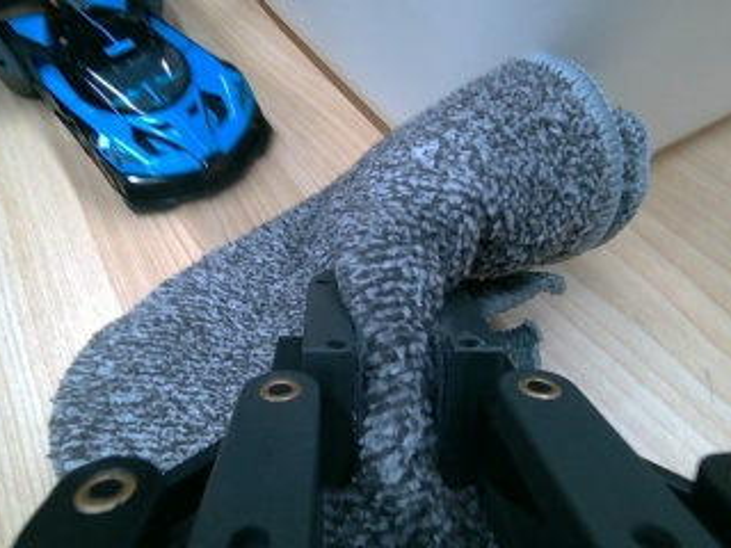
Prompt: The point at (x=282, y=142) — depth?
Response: Roughly 8.4 in from the viewpoint.

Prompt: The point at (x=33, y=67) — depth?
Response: Roughly 8.1 in from the viewpoint.

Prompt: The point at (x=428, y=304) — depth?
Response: Roughly 3.6 in from the viewpoint.

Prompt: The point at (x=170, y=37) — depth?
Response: Roughly 8.6 in from the viewpoint.

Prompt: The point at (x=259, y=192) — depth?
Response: Roughly 7.7 in from the viewpoint.

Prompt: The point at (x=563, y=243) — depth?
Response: Roughly 4.7 in from the viewpoint.

